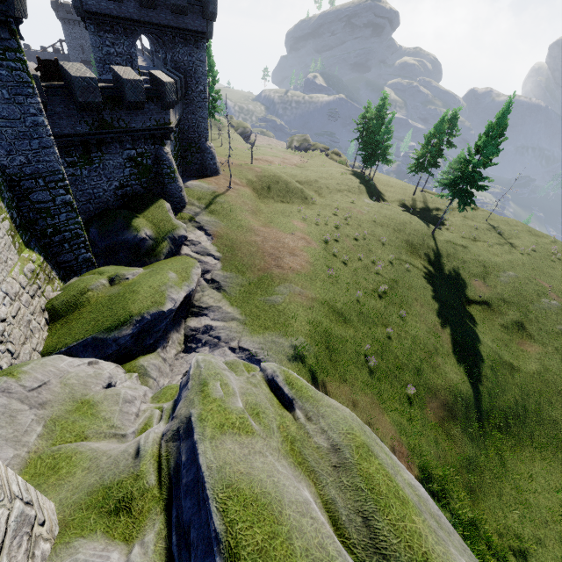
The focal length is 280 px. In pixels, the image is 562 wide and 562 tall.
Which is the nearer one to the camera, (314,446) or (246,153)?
(314,446)

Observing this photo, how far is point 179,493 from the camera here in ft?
13.4

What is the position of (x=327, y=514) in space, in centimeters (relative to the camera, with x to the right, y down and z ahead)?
(59, 296, 357)

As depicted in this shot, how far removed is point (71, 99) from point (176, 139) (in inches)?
499

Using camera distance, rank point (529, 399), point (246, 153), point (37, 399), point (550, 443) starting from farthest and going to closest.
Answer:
point (246, 153) > point (529, 399) > point (550, 443) > point (37, 399)

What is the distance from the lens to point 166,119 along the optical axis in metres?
22.2

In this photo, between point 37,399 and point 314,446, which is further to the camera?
point 37,399

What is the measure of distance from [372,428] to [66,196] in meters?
20.6

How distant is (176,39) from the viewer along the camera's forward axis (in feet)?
85.9

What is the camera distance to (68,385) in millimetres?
7180

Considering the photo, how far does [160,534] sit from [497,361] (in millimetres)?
28200

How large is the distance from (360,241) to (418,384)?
16.0 m

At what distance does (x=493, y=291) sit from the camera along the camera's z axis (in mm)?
30453

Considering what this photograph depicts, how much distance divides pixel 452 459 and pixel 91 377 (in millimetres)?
20532

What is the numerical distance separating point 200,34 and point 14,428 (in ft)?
110

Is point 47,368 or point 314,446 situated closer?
point 314,446

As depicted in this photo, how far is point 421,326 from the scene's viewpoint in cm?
2414

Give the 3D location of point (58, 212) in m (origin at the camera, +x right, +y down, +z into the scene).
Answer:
(-11.98, -3.66, 15.12)

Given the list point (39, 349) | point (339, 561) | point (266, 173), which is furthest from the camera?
point (266, 173)

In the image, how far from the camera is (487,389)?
21828 millimetres

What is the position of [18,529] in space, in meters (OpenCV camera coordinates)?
(-2.78, 2.64, 2.98)

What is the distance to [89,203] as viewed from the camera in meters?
21.0

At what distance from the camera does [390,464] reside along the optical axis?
431 centimetres
